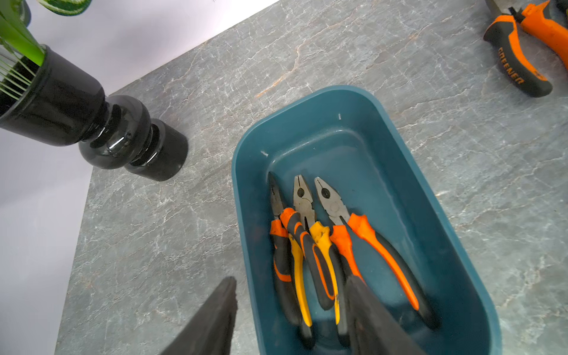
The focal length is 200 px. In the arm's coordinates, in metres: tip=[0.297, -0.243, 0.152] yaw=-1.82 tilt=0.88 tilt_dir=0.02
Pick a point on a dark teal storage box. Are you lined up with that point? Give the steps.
Dark teal storage box: pixel (332, 137)
Where the gripper would land if lowered vertically: (319, 272)
Gap right in the picture: about 0.021 m
Gap up in the picture: about 0.150 m
Picture right, in the arm's axes = (cos(yaw), sin(yaw)) = (cos(-1.82), sin(-1.82)) = (-0.247, -0.969)
Picture up, in the arm's axes = (-sin(yaw), cos(yaw)) = (0.969, -0.247)
Move = gap right * picture right + gap up * picture up = 0.021 * (-0.247, -0.969) + 0.150 * (0.969, -0.247) = (0.140, -0.057) m
Target = tip + move = (0.297, -0.243) + (0.140, -0.057) = (0.437, -0.300) m
Length of the move = sqrt(0.140^2 + (-0.057)^2) = 0.151 m
Lined up (within 0.02 m)? 0.151 >= 0.02, so no
